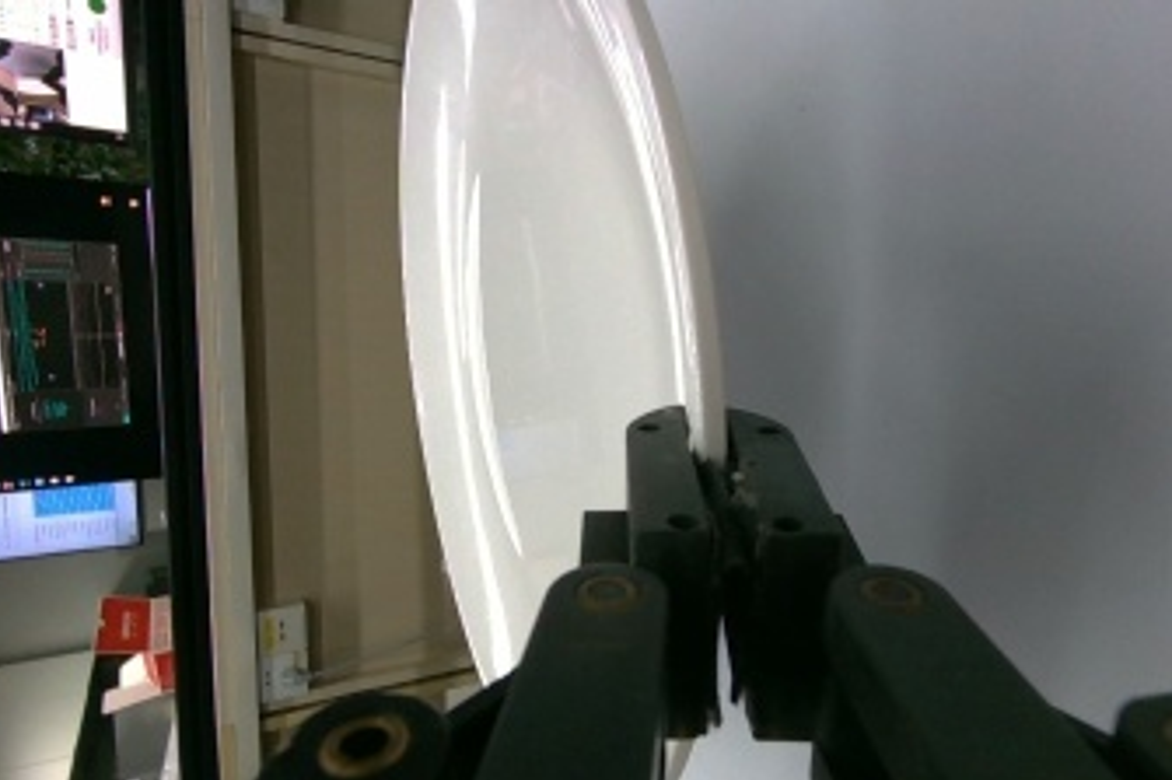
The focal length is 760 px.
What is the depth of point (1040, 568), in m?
0.15
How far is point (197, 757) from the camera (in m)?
0.87
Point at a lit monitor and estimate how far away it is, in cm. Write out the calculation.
Position in the image: (54, 334)
Edges: (37, 175), (63, 481)
Size in the image = √((63 - 37)² + (481 - 175)²) = 307 px
Physical size ≈ 58.0 cm
Depth = focal length · physical size / size in the image = 760 · 58.0 / 307 = 143.6 cm
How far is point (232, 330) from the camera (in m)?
1.24
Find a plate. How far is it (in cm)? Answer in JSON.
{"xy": [547, 316], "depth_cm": 20.5}
